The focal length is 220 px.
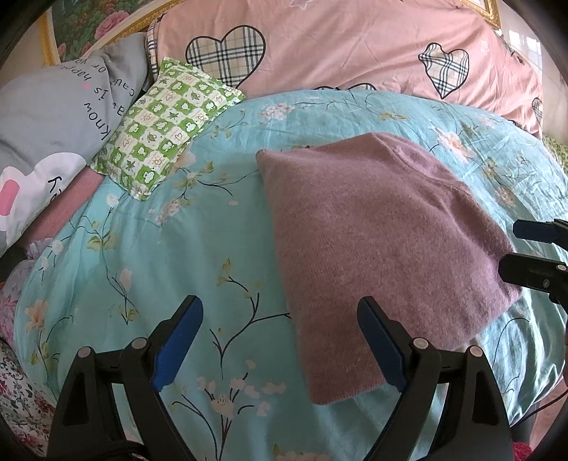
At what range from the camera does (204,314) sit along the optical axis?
18.7 centimetres

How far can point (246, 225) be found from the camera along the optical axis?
26.0 centimetres

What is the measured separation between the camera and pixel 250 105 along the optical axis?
1.435ft

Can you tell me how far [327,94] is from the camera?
43.1cm

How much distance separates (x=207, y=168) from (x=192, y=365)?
1.038ft

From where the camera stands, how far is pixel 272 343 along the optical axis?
167mm

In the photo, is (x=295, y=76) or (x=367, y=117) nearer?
(x=367, y=117)

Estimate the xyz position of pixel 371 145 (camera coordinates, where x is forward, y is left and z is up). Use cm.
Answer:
(24.7, -11.8, 11.7)

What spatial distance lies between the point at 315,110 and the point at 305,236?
351 millimetres

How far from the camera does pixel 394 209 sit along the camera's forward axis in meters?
0.162

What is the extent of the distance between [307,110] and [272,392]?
47.2 cm

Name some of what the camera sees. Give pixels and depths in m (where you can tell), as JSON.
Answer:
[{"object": "mauve knitted sweater", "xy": [376, 244], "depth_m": 0.147}, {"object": "floral sheet", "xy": [21, 400]}, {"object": "turquoise floral bedspread", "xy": [177, 255], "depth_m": 0.242}, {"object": "green checked small pillow", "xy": [167, 124], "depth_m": 0.377}]

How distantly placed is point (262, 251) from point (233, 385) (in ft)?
0.455

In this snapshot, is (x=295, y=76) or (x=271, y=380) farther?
(x=295, y=76)

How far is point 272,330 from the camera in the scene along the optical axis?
175 millimetres

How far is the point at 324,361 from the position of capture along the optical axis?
0.391 ft

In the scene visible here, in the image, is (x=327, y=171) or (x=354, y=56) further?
(x=354, y=56)

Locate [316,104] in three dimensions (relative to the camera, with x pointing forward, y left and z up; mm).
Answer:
(411, -79, 291)
